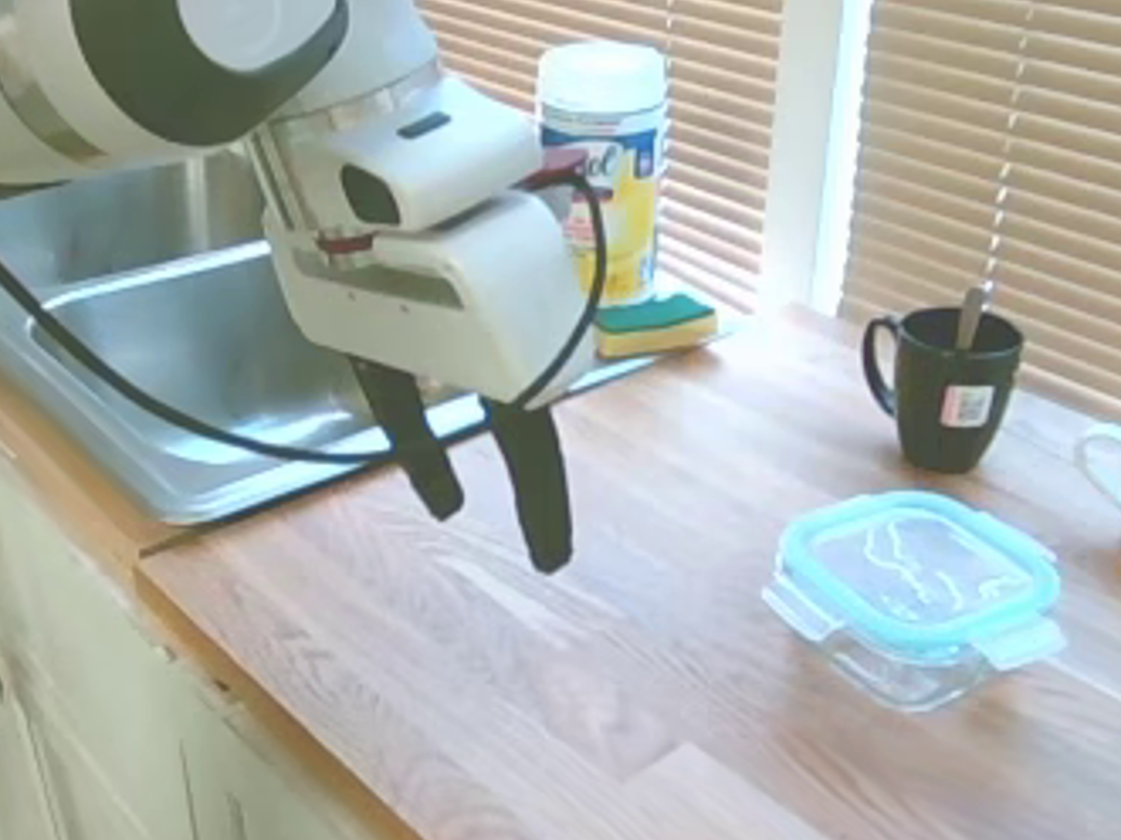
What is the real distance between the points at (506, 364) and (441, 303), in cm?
4.1
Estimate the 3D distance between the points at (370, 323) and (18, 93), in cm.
19.5
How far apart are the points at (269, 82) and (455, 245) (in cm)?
9.1
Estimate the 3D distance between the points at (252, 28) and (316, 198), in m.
0.10
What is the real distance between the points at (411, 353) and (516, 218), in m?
0.10
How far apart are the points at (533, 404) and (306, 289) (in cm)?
14.2
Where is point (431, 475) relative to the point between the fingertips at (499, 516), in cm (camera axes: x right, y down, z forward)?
-3.4, -2.0, 1.9
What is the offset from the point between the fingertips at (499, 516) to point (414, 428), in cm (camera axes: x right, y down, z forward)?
-4.2, -4.3, 0.7
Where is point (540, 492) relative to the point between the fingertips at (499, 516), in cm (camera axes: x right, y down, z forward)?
2.0, -1.3, -5.7
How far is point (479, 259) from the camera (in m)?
0.49
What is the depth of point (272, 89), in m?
0.44
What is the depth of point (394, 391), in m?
0.64
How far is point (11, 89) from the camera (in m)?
0.44
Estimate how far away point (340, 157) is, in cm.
50.5
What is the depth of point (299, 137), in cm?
51.4
